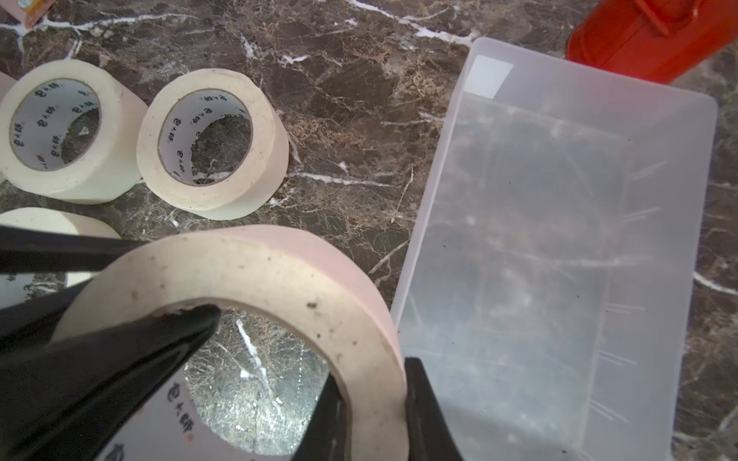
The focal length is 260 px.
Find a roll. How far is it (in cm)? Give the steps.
Pixel: (208, 95)
Edges: (190, 211), (241, 74)
Span in pixels = sqrt((241 - 190)^2 + (211 - 74)^2) = 146 px
Actual span: about 11.5 cm
Depth = focal length * actual span / span in pixels = 260 * 11.5 / 146 = 20.5 cm
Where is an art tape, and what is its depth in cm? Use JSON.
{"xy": [270, 271], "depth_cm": 6.8}
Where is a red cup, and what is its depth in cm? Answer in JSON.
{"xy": [642, 39], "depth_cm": 18.9}
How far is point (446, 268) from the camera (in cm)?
22.2
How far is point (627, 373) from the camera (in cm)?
18.0
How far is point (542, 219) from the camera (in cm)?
22.5
